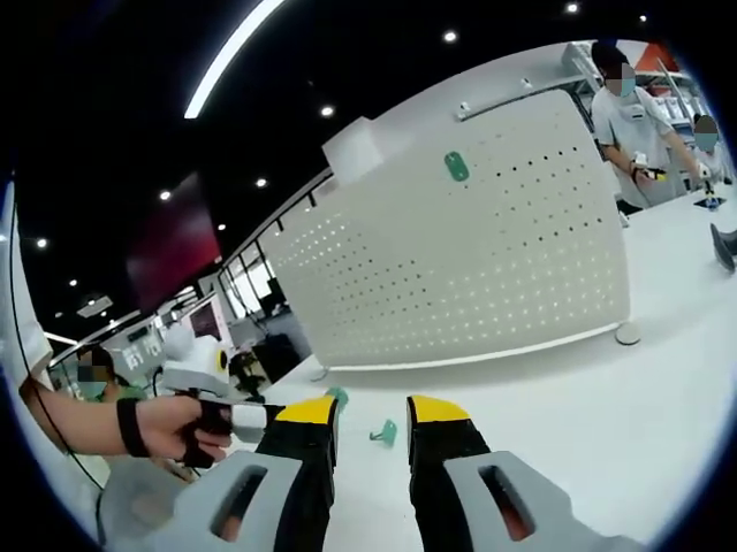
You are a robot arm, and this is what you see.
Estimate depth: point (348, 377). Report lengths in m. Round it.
about 0.54 meters

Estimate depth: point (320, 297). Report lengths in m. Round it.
about 0.54 meters

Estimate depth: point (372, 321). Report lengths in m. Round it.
about 0.49 meters

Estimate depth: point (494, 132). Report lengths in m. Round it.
about 0.26 meters

